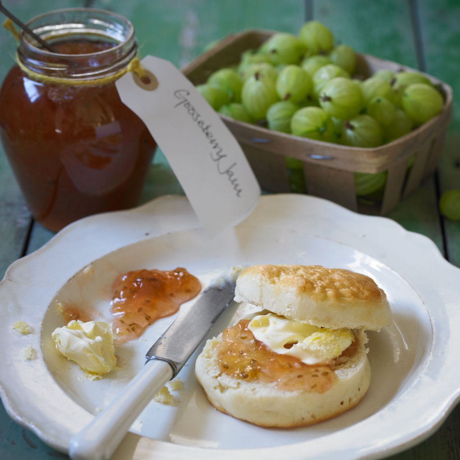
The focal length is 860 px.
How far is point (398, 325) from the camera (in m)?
0.386
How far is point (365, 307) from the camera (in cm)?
35.3
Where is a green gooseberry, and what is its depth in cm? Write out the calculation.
Position in the image: (258, 95)
Endpoints: (256, 119), (261, 74)
Size in pixels = sqrt((261 - 256)**2 + (119 - 74)**2) = 45 px
True size ~ 2.6 cm
Depth = focal length * true size / size in pixels = 860 * 2.6 / 45 = 49.7 cm
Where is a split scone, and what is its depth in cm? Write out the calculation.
Position in the image: (294, 346)
Endpoints: (215, 407), (376, 284)
Size in pixels = sqrt((376 - 215)**2 + (407 - 284)**2) = 203 px
True size ~ 8.3 cm
Depth = focal length * true size / size in pixels = 860 * 8.3 / 203 = 35.2 cm
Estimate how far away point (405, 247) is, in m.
0.420
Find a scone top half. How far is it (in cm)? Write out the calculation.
Position in the image: (316, 295)
Endpoints: (237, 280), (390, 310)
Size in pixels = sqrt((390 - 237)**2 + (310 - 280)**2) = 156 px
True size ~ 6.5 cm
Depth = focal length * true size / size in pixels = 860 * 6.5 / 156 = 35.8 cm
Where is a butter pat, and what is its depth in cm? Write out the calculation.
Position in the image: (300, 339)
Endpoints: (248, 327), (346, 348)
Size in pixels = sqrt((346 - 248)**2 + (348 - 327)**2) = 100 px
True size ~ 4.1 cm
Depth = focal length * true size / size in pixels = 860 * 4.1 / 100 = 35.3 cm
